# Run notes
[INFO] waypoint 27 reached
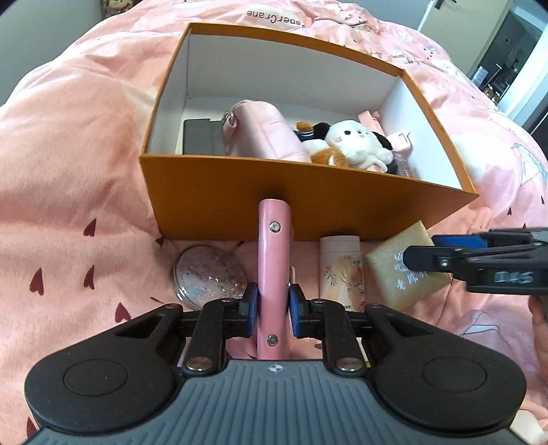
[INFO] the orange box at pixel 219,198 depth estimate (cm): 17
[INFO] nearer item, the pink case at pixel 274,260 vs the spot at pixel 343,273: pink case at pixel 274,260
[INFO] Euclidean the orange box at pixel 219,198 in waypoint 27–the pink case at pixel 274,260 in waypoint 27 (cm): 6
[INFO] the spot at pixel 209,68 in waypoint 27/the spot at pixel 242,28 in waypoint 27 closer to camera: spot at pixel 242,28 in waypoint 27
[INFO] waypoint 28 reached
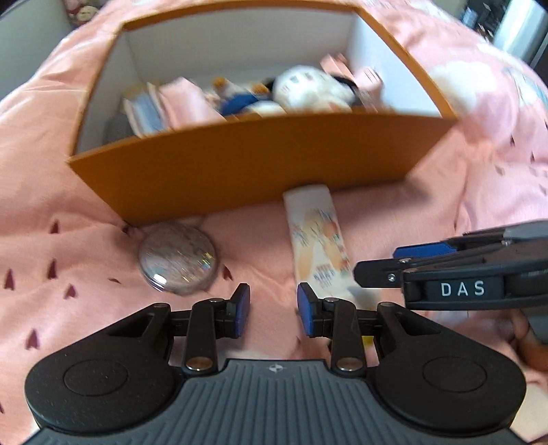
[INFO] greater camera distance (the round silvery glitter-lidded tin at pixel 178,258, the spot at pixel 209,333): round silvery glitter-lidded tin at pixel 178,258
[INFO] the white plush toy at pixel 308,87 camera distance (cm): 21
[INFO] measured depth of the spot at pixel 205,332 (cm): 8
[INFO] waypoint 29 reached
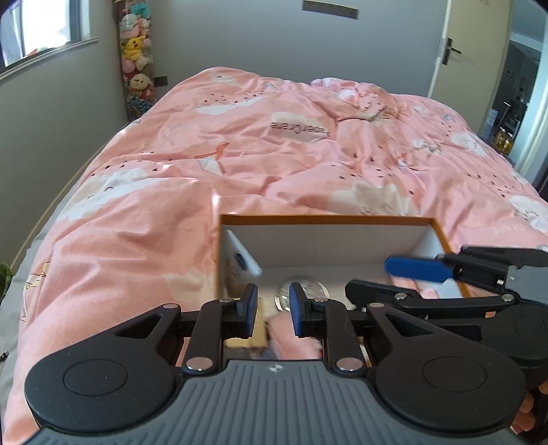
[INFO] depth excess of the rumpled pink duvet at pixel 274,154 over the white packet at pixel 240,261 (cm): 29
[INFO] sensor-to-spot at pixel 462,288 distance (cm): 25
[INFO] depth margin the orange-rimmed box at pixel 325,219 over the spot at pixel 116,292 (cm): 10
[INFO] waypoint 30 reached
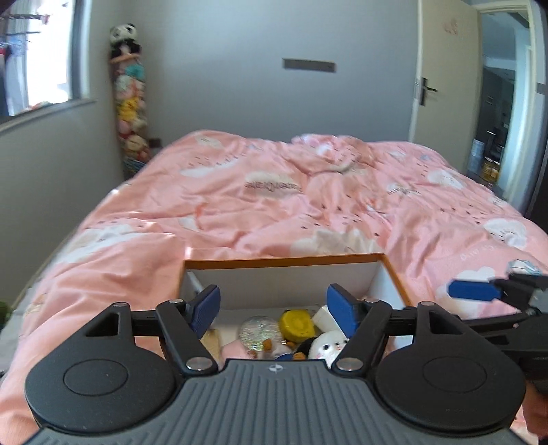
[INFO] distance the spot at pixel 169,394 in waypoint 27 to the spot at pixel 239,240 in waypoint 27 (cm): 20
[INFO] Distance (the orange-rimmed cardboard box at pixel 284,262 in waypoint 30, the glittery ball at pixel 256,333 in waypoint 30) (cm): 12
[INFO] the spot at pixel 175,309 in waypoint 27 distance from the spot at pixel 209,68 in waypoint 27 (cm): 30
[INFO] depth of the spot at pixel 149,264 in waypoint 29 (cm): 26
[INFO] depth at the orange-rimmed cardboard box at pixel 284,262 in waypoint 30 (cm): 35
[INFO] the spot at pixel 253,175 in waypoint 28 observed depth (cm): 19
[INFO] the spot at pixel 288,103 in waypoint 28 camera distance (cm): 21
